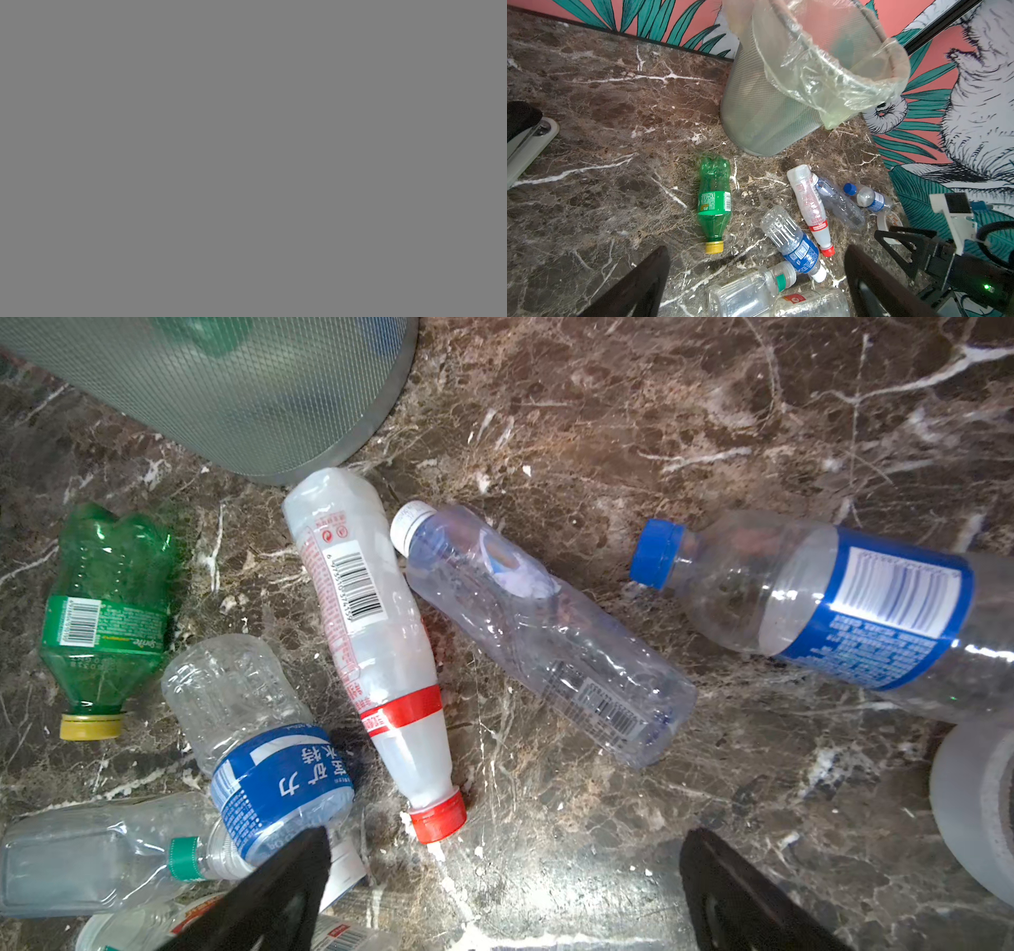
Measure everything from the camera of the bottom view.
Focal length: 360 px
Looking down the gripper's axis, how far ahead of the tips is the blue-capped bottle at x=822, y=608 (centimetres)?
Around 6.5 cm
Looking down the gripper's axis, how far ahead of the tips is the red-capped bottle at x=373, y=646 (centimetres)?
Around 10.7 cm
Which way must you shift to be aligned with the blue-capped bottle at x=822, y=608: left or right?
Right
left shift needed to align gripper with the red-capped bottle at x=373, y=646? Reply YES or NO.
YES
